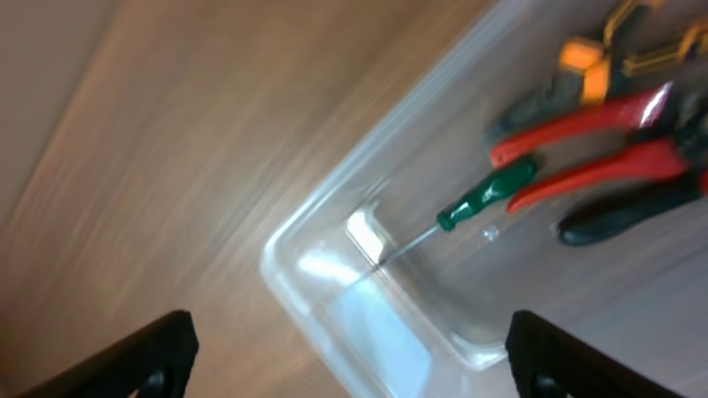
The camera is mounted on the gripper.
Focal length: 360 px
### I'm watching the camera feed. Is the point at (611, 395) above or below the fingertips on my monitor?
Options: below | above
below

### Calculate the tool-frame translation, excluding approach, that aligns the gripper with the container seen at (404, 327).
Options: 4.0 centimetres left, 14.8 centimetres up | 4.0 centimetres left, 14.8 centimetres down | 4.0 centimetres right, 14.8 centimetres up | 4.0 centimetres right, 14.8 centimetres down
4.0 centimetres right, 14.8 centimetres down

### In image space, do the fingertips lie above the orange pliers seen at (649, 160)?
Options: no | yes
no

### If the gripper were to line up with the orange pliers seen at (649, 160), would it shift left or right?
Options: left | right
right

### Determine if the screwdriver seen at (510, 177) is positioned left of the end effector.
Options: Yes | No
No

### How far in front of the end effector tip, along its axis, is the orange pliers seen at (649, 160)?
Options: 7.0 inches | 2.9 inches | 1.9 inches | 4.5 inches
4.5 inches

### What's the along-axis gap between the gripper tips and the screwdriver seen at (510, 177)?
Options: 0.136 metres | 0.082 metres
0.136 metres

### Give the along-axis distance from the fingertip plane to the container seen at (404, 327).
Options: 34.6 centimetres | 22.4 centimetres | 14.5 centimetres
14.5 centimetres

